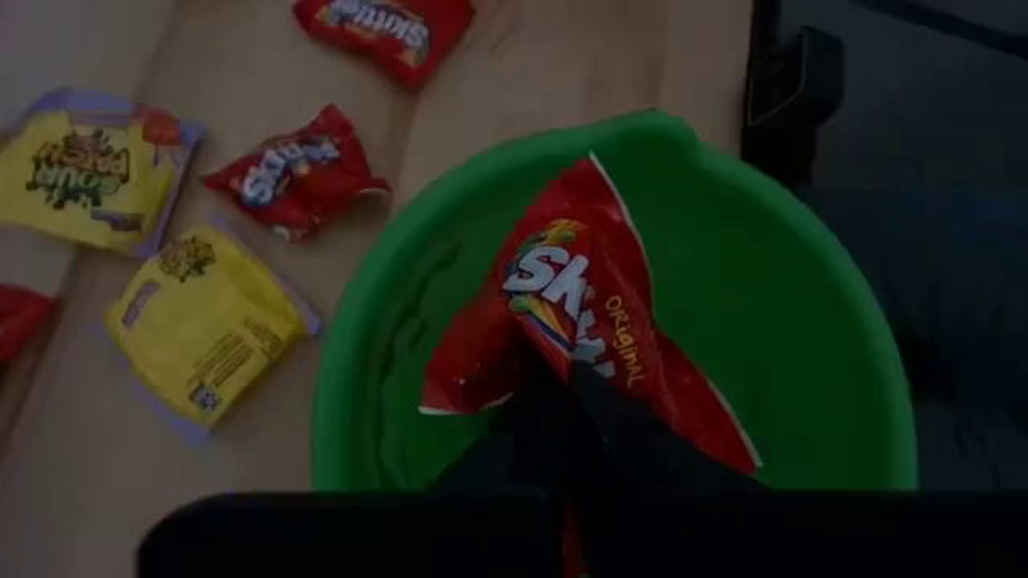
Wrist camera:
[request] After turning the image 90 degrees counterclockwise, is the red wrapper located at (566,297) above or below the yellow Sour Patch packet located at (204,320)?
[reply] above
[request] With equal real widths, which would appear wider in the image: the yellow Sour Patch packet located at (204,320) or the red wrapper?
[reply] the red wrapper
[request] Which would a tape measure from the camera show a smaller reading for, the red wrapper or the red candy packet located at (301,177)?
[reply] the red wrapper
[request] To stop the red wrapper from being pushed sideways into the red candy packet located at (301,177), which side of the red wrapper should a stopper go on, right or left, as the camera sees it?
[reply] left
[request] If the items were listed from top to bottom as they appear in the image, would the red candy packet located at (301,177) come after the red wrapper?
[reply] no
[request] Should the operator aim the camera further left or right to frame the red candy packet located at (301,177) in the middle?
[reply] left
